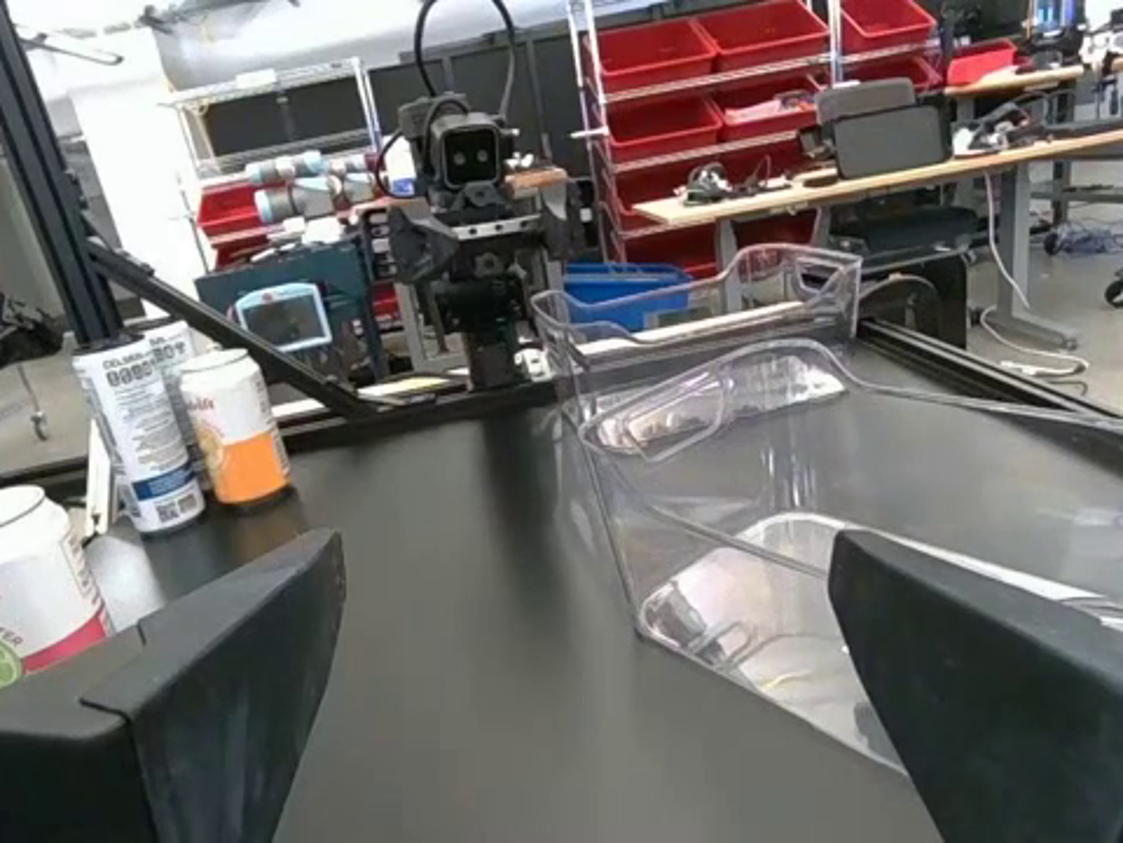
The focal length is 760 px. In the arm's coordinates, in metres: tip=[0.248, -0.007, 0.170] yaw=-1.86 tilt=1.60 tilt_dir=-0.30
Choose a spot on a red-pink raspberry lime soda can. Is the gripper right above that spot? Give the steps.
Red-pink raspberry lime soda can: at (3, 570)
Where the gripper would land: below the image
Gap right in the image ≈ -0.258 m
Gap up in the image ≈ 0.200 m
Image right, in the arm's axes = (cos(yaw), sin(yaw)) = (cos(-1.86), sin(-1.86)) = (-0.285, -0.958)
Image up, in the arm's axes = (-sin(yaw), cos(yaw)) = (0.958, -0.285)
Move = gap right × image right + gap up × image up = -0.258 × (-0.285, -0.958) + 0.200 × (0.958, -0.285) = (0.265, 0.190) m
Target = tip + move = (0.248, -0.007) + (0.265, 0.190) = (0.513, 0.183) m
Length of the move = √(0.265² + 0.190²) = 0.326 m
Lined up (within 0.02 m)? 0.326 ≥ 0.02, so no
